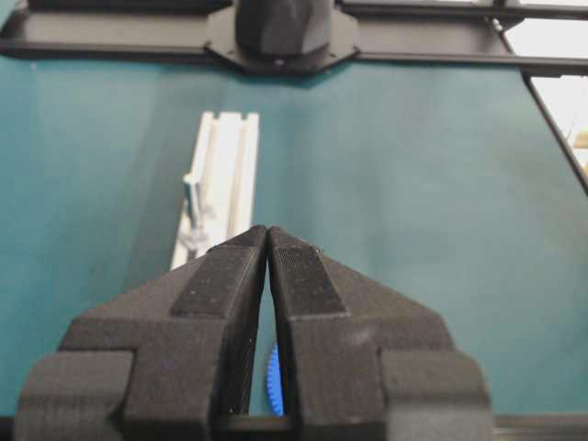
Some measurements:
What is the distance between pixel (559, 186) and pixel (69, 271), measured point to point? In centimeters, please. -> They're about 49.5 centimeters apart.
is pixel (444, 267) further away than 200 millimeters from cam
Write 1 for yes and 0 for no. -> 1
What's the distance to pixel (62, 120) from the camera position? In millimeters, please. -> Looks like 657 millimeters.
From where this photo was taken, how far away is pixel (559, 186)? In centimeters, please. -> I'd say 61.6 centimeters.
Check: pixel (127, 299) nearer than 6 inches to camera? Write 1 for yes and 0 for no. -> 1
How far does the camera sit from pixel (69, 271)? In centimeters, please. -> About 48.8 centimeters from the camera.
